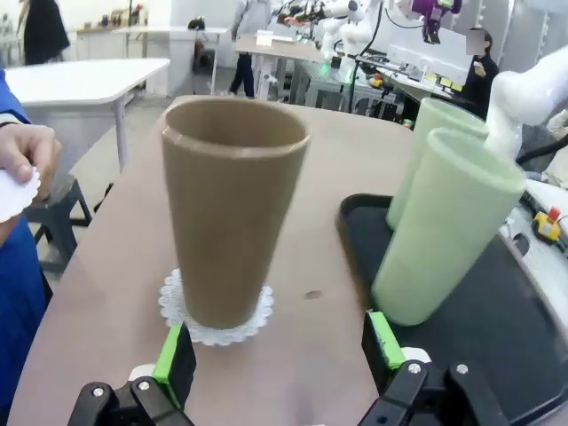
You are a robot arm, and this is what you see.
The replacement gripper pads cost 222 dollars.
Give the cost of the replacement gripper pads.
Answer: 222 dollars
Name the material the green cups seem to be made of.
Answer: Plastic, by the look of it
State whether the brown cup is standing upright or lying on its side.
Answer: The brown cup is standing upright.
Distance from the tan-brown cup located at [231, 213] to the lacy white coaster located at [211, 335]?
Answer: 0.124 m.
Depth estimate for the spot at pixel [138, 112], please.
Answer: 2.992 m.
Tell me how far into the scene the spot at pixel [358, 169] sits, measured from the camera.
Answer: 0.513 m.
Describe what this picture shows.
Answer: A gripper's two fingers reach over a table holding a brown cup on a scalloped white coaster and two pale green cups on a dark tray, with a person at the left and robot arms in a workshop-like room behind.
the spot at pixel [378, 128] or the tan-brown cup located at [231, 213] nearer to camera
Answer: The tan-brown cup located at [231, 213].
